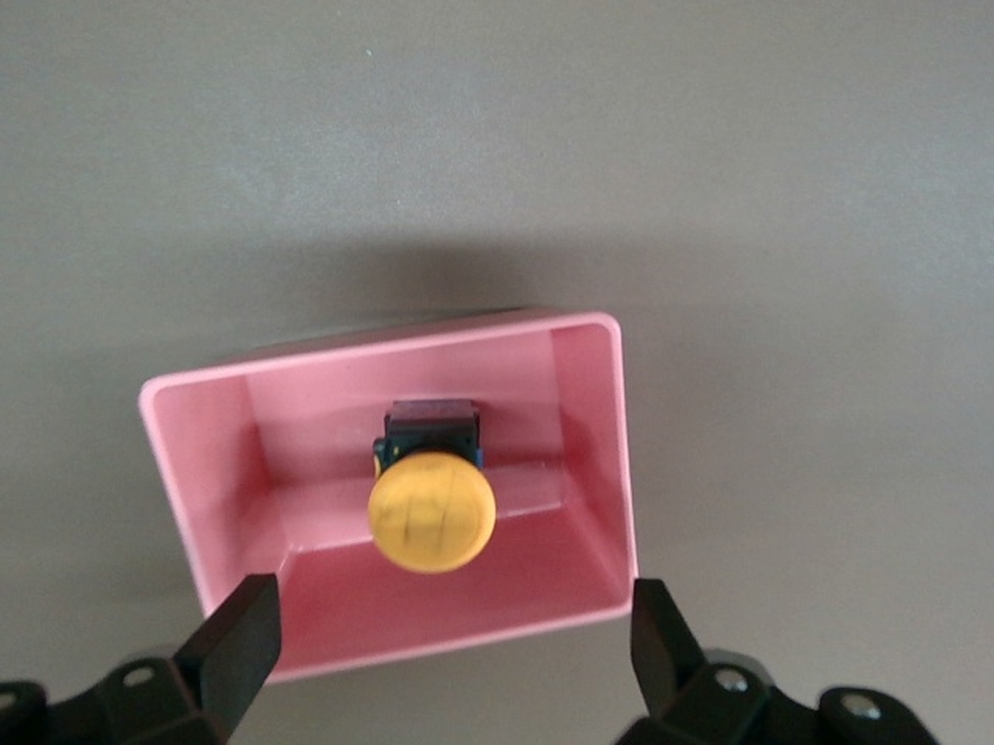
Q: Toward which side of the frame must the pink bin at [260, 441] be moved to get to the matte yellow button? Say left or right.
A: right
Q: Hey, if I nudge the gripper 2 inches forward, are the fingertips going to end up past the pink bin at [260, 441]?
A: no
